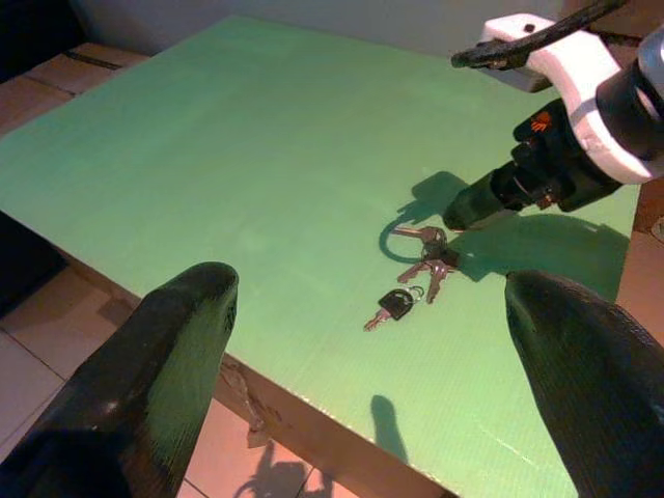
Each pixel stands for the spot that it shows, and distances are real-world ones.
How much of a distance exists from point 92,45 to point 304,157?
0.699 meters

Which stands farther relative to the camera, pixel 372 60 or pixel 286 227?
pixel 372 60

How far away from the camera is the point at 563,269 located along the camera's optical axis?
0.320m

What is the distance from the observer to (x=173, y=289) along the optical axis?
8.1cm

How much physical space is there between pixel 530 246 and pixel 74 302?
3.150 ft

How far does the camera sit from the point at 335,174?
39.4 centimetres

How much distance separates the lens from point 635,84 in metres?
0.181

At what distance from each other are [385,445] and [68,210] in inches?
13.15

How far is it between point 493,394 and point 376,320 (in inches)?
3.44

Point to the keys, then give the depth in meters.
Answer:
(438, 277), 0.317 meters

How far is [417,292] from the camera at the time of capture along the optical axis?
310 millimetres

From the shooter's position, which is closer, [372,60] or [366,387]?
[366,387]

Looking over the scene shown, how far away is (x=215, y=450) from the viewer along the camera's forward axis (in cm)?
76.1

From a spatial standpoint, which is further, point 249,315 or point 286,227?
point 286,227

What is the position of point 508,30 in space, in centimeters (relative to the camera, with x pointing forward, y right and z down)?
(21.3, 8.8, -11.6)

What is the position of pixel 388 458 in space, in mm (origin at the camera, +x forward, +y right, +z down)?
(255, 31, 123)

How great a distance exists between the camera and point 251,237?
347mm

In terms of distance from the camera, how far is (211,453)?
75.8 cm
